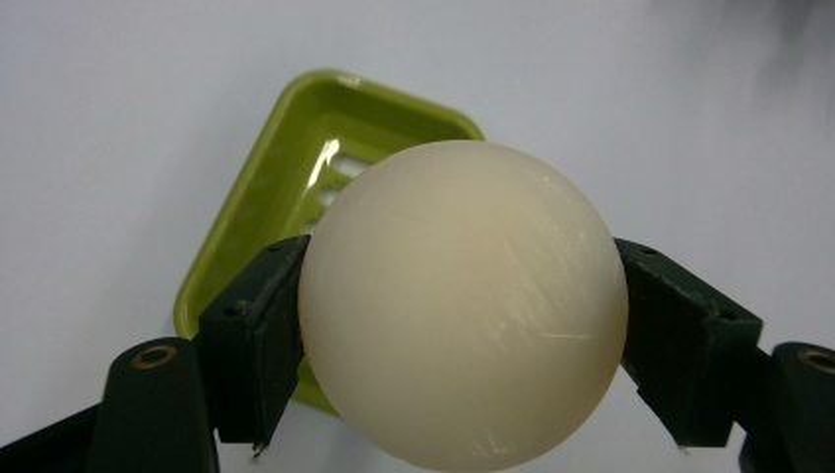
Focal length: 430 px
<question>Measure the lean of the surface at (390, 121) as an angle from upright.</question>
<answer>13 degrees</answer>
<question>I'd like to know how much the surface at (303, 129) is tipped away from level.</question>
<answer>78 degrees</answer>
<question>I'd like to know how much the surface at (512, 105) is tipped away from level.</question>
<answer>0 degrees</answer>
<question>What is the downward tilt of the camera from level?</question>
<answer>73 degrees</answer>
